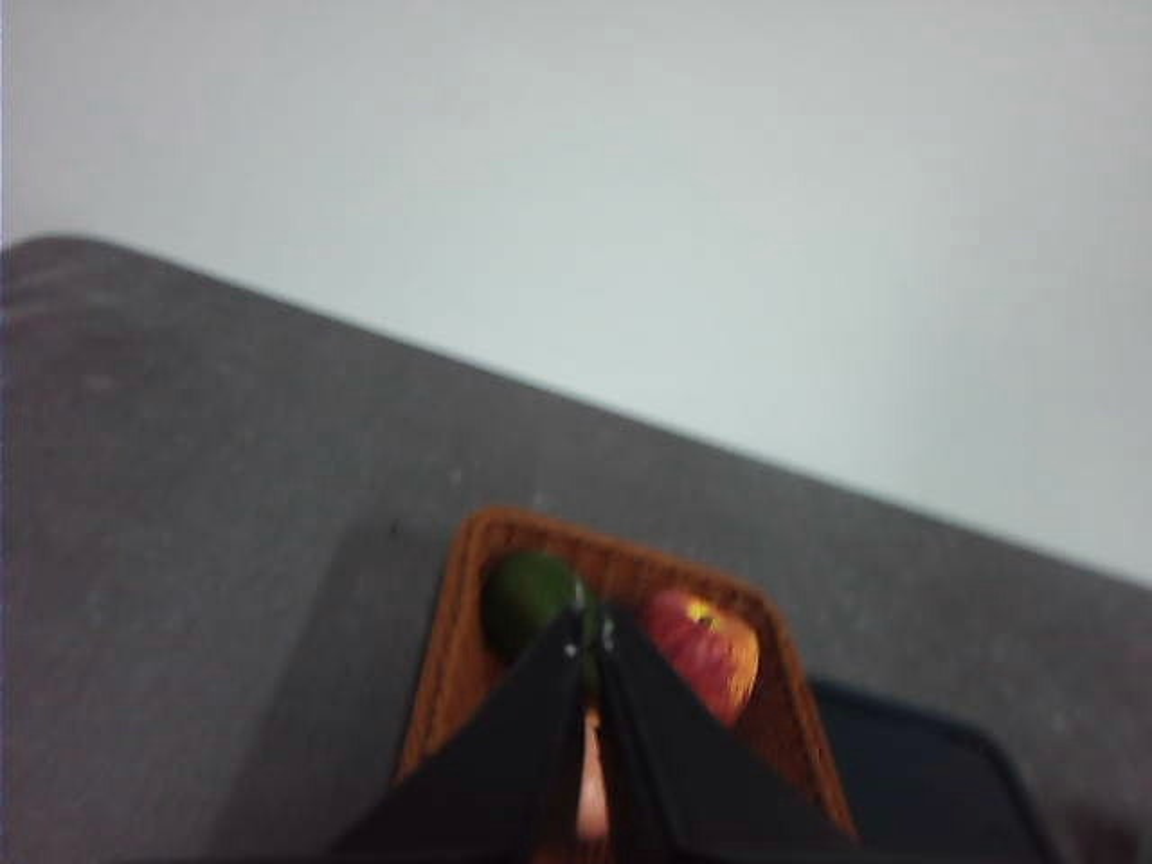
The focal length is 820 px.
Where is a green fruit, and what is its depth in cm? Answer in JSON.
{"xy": [530, 585], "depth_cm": 41.9}
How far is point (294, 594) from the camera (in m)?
0.440
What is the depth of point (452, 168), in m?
0.678
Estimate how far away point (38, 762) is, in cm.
31.8
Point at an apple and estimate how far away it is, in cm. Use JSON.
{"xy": [710, 647], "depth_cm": 39.9}
